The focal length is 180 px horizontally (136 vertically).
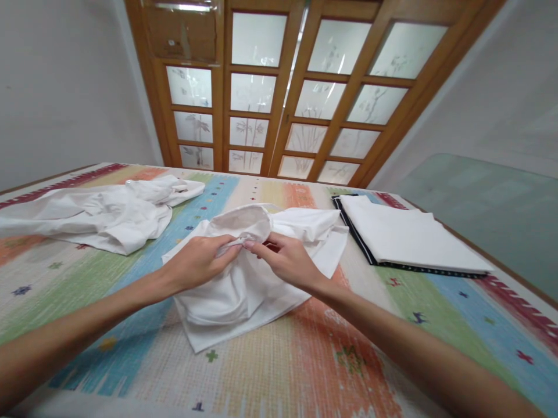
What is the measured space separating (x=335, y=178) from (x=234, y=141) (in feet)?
4.470

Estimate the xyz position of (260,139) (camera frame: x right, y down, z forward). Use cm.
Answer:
(-21.6, -103.0, 201.5)

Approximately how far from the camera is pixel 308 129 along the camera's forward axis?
6.461 feet

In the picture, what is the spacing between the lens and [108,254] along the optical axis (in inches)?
13.06

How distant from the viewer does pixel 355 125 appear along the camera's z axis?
6.488 ft

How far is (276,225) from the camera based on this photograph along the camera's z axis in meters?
0.375

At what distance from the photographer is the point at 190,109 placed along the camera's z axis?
170.6cm

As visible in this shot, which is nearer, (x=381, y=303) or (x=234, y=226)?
(x=234, y=226)

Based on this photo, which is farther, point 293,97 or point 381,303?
point 293,97

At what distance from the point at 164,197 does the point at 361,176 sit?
7.454 ft

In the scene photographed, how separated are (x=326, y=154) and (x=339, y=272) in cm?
208.3

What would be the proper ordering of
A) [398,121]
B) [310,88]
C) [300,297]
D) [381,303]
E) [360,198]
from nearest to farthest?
[300,297], [381,303], [360,198], [310,88], [398,121]

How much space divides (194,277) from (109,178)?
75.9 centimetres

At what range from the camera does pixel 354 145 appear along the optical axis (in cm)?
208.8

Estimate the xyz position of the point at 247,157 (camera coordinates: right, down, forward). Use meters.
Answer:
(-0.387, -0.842, 2.193)

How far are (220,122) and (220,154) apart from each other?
1.385 feet

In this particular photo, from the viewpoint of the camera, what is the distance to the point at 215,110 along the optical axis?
1.742m

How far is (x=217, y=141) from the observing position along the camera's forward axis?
6.484ft

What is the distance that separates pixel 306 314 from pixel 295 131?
6.885 ft

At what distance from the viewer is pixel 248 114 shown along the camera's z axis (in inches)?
71.00

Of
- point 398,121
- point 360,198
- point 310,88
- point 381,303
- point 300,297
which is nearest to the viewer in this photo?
point 300,297

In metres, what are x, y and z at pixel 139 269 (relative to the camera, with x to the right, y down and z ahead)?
(-0.278, 0.161, 0.322)

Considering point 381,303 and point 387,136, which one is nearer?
point 381,303
